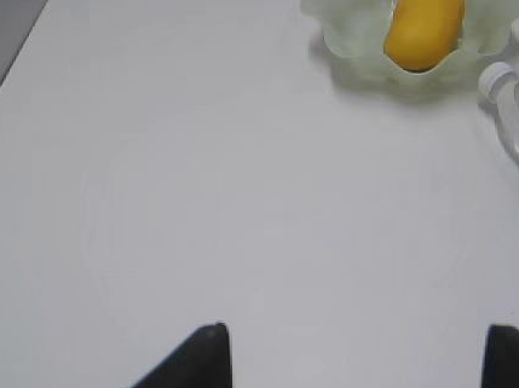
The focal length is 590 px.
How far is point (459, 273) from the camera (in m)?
0.419
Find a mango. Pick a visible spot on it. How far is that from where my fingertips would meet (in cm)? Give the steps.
Where the fingertips would meet: pixel (354, 384), depth ≈ 12.0 cm
Mango: pixel (422, 35), depth ≈ 53.8 cm
Forward = object depth − fingertip depth = 53.8 − 12.0 = 41.8 cm
Right of the fingertips ≈ 7.1 cm
Down from the fingertips ≈ -19.1 cm
Distance = √(forward² + right² + down²) = √(41.8² + 7.1² + (-19.1)²) = 46.5 cm
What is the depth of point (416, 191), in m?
0.470
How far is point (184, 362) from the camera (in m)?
0.100
